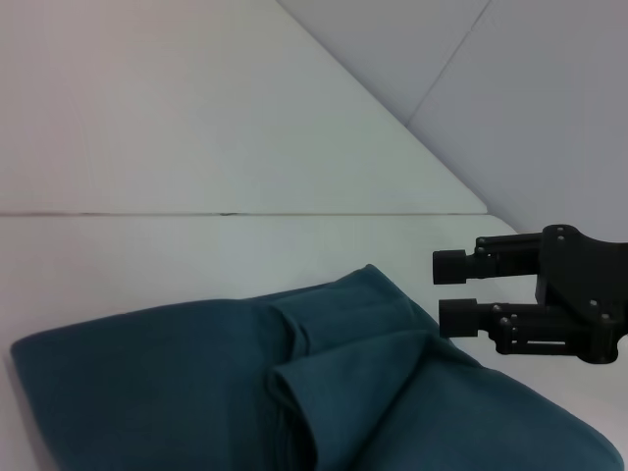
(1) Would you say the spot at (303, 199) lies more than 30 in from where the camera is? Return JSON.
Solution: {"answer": false}
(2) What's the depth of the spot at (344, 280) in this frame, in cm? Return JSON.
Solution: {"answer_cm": 44.8}
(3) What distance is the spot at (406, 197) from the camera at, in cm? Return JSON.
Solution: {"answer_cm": 67.3}
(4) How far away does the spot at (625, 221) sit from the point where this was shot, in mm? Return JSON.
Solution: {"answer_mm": 708}
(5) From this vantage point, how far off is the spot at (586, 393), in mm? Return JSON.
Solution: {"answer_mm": 532}
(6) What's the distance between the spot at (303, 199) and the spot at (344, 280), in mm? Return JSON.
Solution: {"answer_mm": 112}
